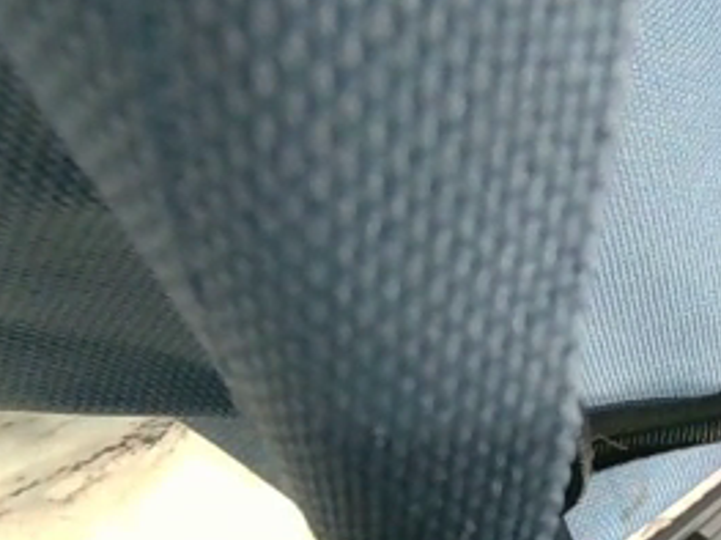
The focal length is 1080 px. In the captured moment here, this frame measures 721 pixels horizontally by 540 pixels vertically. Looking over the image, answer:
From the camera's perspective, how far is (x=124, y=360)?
12.0 centimetres

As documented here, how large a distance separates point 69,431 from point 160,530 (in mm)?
39

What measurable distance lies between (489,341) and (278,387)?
0.012 m

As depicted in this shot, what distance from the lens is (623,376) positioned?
0.173 metres

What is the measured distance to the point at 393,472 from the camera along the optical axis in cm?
6.6

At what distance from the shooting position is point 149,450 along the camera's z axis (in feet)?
0.643

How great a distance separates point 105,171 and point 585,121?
2.4 cm

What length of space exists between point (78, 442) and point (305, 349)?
130mm

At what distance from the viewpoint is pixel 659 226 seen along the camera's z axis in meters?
0.166

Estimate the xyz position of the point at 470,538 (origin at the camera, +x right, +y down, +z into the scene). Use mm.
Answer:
(7, 17, 69)

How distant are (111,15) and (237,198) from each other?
0.39 inches

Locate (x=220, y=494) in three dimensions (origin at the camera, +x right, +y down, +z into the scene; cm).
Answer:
(-2.7, 4.5, 21.9)

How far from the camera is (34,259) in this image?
0.097m

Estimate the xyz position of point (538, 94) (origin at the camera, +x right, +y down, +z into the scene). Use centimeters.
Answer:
(0.9, -0.9, 5.4)

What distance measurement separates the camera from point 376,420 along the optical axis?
0.063m

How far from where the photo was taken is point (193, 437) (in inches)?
8.01

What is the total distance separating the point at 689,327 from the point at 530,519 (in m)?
0.119

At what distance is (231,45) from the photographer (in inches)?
2.00
